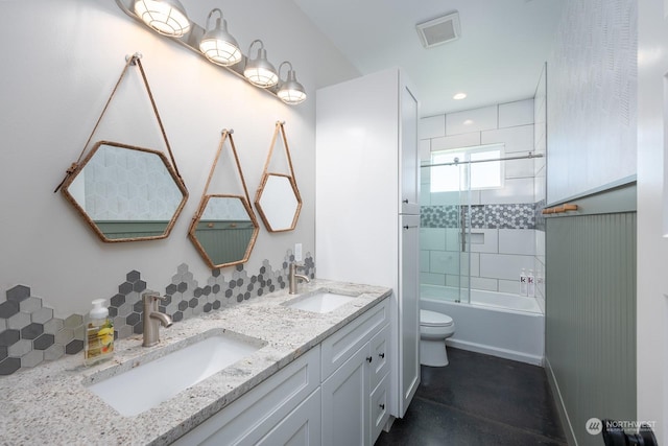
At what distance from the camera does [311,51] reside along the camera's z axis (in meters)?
1.99

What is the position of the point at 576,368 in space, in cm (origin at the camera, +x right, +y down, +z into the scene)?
(118, 71, 137)

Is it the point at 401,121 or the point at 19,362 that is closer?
the point at 19,362

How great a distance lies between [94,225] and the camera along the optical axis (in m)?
0.93

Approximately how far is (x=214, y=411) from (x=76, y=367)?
0.48 metres

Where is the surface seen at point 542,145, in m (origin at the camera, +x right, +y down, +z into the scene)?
(1.99, -0.74, 2.69)

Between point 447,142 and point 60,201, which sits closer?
point 60,201

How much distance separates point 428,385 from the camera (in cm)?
217

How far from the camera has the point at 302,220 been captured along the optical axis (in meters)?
1.91

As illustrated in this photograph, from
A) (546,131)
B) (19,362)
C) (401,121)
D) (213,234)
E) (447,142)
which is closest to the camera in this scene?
(19,362)

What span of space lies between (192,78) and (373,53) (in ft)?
5.39

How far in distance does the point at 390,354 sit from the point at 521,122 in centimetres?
304

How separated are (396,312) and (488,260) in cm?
221

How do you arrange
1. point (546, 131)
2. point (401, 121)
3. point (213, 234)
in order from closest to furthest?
1. point (213, 234)
2. point (401, 121)
3. point (546, 131)

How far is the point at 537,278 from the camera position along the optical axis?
9.84ft

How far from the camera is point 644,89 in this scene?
52 cm

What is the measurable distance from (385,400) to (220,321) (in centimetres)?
113

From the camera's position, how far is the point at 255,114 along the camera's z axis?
154 cm

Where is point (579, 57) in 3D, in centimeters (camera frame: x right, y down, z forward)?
(120, -80, 137)

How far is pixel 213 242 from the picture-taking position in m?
1.32

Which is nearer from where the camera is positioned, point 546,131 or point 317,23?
point 317,23

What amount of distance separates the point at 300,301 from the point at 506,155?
3061 millimetres

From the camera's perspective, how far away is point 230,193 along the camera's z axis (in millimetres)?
1407
